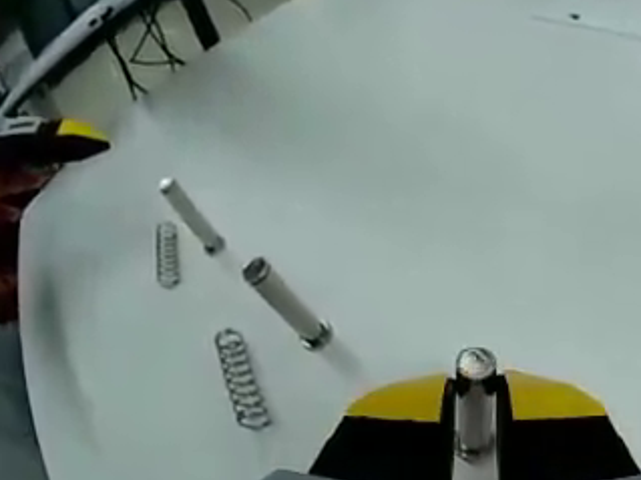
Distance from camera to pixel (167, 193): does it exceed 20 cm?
yes
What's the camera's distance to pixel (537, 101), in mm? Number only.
256
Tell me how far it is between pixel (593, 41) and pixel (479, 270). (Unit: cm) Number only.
25.8
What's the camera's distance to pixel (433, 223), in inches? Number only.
8.8
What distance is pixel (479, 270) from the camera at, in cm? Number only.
19.4
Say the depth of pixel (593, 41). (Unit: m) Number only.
0.282
